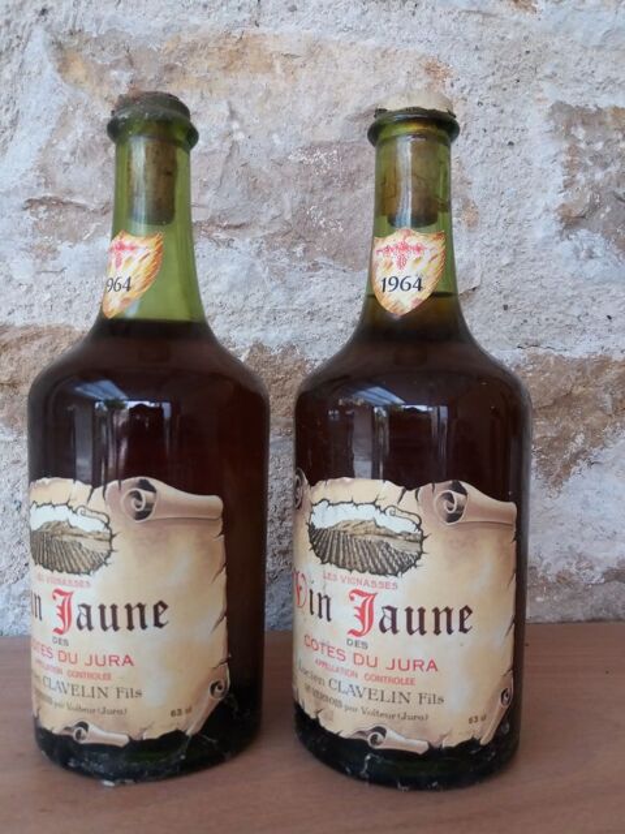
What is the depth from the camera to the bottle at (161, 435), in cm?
26.5
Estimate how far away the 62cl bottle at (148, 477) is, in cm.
26.5
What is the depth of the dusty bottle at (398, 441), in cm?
26.3
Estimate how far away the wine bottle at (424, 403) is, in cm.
26.3
